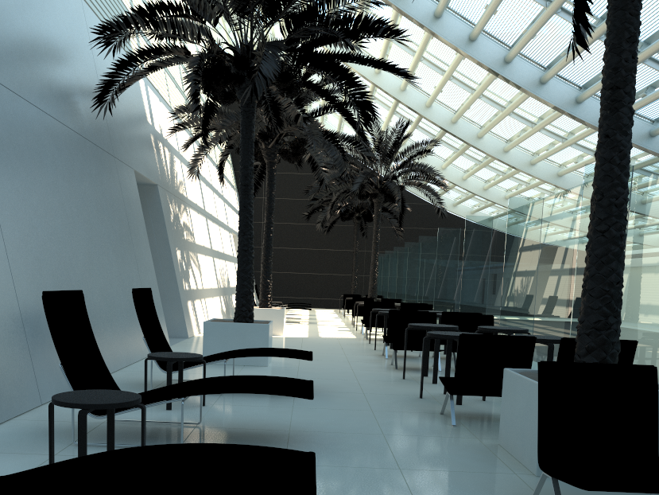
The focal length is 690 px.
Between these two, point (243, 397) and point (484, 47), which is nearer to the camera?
point (243, 397)

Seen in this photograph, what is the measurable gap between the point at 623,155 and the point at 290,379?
3091 mm

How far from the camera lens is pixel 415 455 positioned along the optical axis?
17.0 ft

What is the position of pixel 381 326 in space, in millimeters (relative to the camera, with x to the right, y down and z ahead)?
(1232, 1851, 16271)

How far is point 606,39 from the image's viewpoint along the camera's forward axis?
18.2 ft

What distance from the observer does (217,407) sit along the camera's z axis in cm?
679

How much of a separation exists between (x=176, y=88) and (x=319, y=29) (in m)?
11.4

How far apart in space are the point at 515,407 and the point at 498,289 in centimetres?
746

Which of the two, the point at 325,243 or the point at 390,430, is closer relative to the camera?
the point at 390,430

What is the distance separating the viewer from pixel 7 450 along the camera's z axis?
477 centimetres

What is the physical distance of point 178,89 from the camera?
838 inches

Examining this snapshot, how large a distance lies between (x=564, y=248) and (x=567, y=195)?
706 mm

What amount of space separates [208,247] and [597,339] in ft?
54.2

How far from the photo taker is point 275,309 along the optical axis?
53.9ft

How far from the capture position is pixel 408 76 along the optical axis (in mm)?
10980

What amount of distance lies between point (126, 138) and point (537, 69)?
976cm

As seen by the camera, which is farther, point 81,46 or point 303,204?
point 303,204

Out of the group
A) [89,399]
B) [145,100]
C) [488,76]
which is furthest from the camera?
[488,76]

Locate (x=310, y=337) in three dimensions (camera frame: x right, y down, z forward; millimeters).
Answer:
(-455, 2127, 16498)

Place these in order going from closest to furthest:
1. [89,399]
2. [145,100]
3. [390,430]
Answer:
1. [89,399]
2. [390,430]
3. [145,100]

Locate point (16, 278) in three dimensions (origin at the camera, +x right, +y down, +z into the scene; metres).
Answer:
(-3.03, 0.29, 6.64)

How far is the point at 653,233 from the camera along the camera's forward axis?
710 centimetres

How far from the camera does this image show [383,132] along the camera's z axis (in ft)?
75.3
